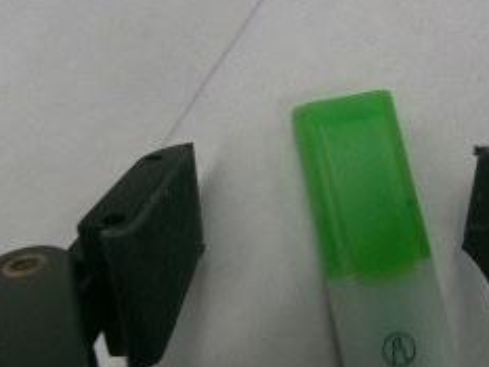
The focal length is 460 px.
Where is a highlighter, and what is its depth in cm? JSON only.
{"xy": [385, 284], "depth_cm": 9.6}
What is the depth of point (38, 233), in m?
0.107
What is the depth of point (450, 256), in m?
0.112
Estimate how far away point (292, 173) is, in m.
0.112
